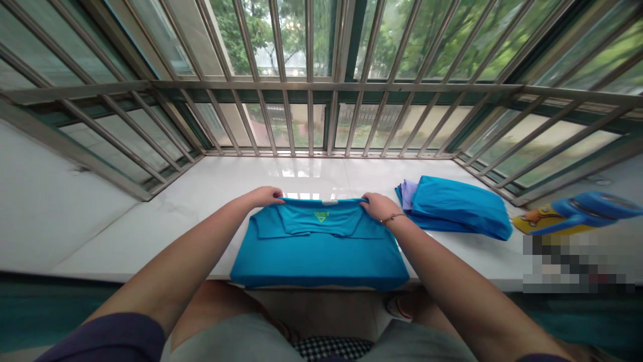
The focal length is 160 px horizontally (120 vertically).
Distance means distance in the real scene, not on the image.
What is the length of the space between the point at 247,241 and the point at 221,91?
78.3 cm

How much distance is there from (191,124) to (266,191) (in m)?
0.688

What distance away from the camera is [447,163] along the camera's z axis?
0.887 meters

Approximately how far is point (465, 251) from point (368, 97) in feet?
2.577

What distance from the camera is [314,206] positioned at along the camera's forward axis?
0.535m

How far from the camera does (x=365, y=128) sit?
5071 mm

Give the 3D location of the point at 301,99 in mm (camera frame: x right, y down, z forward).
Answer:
(-69, -444, 679)

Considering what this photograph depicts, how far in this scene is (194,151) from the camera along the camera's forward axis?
88.1 cm

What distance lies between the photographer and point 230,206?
1.223 ft

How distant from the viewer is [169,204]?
604 millimetres

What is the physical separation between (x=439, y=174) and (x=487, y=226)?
52.9 cm

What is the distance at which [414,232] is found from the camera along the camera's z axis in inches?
13.43

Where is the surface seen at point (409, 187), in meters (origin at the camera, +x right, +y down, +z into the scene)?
(0.351, 0.058, 0.593)

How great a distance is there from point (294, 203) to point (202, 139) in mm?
747

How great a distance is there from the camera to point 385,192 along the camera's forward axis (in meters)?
1.022

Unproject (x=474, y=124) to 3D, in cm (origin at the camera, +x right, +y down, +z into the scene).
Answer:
(78.6, -34.1, 77.7)

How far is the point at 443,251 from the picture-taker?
0.303m
